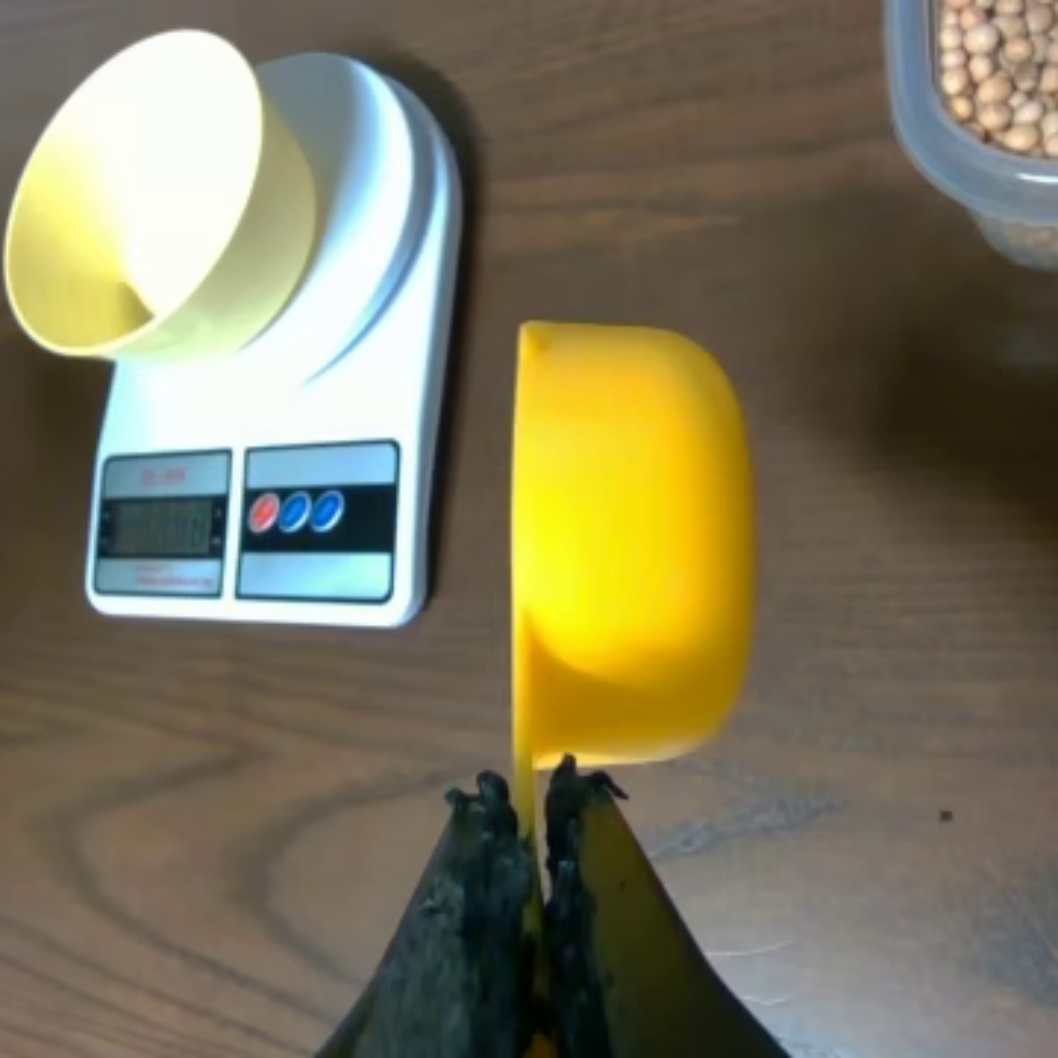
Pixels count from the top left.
What is the maximum extent of the yellow scoop at (x=636, y=495)?
Answer: roughly 4.9 centimeters
What's the distance between the yellow scoop at (x=636, y=495) and the white scale at (x=268, y=442)?
Answer: roughly 26.9 centimeters
will need to grip the yellow scoop at (x=636, y=495), how wide is it
Answer: roughly 2.6 centimeters
Distance of the yellow scoop at (x=636, y=495) from the lens?
Answer: roughly 9.9 centimeters
